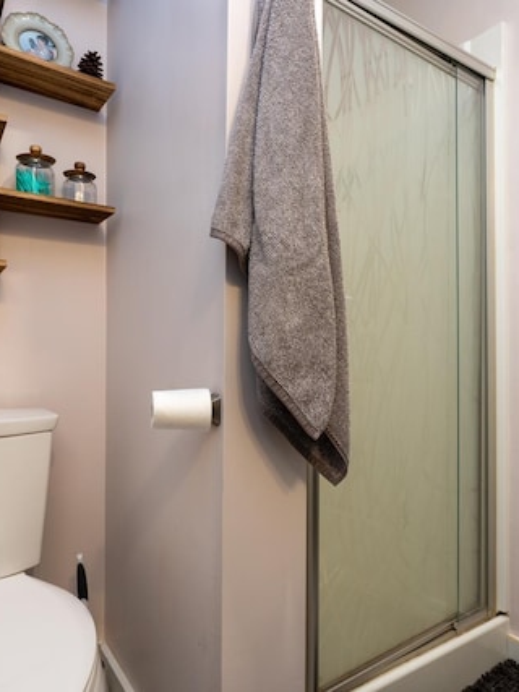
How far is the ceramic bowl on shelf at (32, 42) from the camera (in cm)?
120.8
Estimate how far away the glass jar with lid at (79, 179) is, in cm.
126.1
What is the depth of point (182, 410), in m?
0.799
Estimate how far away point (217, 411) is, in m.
0.842
